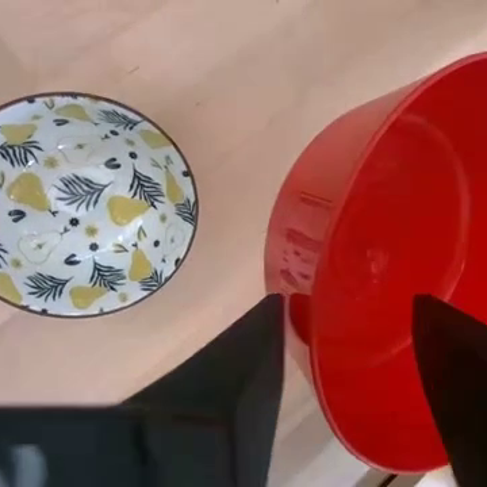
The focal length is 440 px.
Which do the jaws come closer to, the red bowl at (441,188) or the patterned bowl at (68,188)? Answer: red bowl
